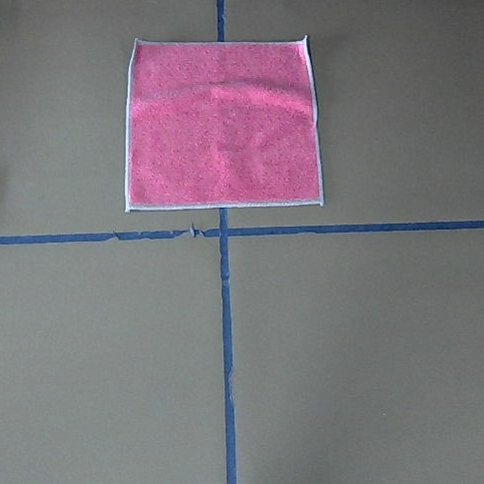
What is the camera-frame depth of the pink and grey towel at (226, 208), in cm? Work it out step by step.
Physical size ≈ 24.3 cm
Opposite edges: (127, 212), (324, 204)
Apparent size = √((324 - 127)² + (212 - 204)²) = 197 px
Focal length ≈ 690 px
Depth = focal length × physical size / apparent size = 690 × 24.3 / 197 = 85.1 cm
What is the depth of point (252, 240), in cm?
83.1
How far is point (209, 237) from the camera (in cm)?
83.4
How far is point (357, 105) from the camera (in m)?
0.916
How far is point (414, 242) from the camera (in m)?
0.840
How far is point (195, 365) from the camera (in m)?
0.775
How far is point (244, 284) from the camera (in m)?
0.809
